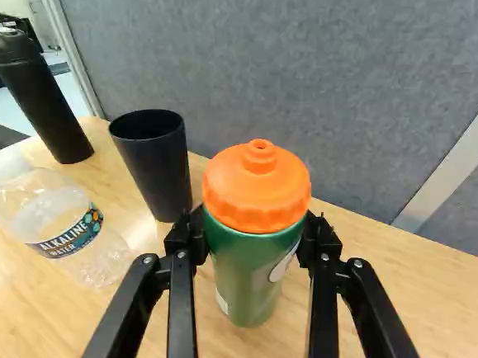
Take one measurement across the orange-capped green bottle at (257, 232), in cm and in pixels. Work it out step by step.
Real size ≈ 5.8 cm
Opposite edges: (205, 232), (300, 232)
Apparent size = 300 − 205 = 95 px
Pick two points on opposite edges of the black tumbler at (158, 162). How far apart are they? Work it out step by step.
Real size ≈ 7.8 cm
Opposite edges: (132, 176), (186, 149)
Apparent size = √((186 − 132)² + (176 − 149)²) = 60 px
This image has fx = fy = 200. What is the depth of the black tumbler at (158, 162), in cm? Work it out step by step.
Distance = focal length × real size / apparent size = 200 × 7.8 / 60 = 26.0 cm
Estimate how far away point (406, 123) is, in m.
0.283
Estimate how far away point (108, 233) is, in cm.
23.0
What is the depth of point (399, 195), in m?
0.348
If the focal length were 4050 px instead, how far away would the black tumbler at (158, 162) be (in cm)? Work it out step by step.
Distance = focal length × real size / apparent size = 4050 × 7.8 / 60 = 526.5 cm
